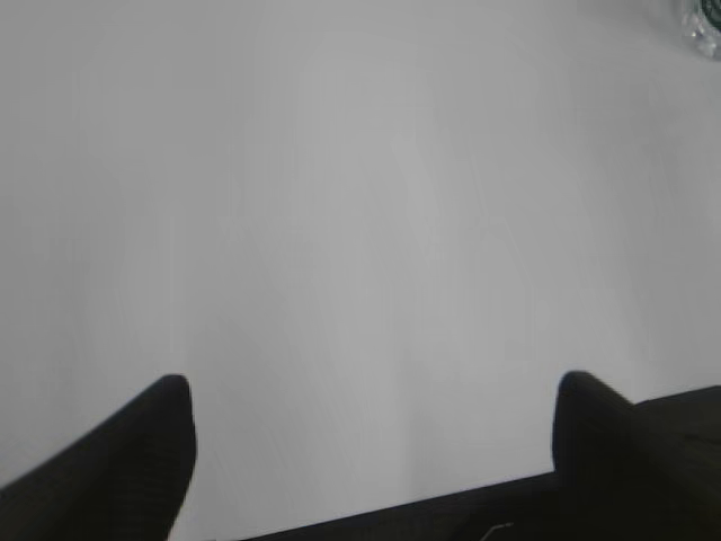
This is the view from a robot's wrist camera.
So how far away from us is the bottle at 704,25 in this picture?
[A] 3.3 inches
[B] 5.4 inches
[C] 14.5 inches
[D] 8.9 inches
[C]
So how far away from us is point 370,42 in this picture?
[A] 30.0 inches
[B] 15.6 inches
[B]
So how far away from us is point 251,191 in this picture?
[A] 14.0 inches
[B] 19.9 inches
[A]
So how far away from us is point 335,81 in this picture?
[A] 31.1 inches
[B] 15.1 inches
[B]
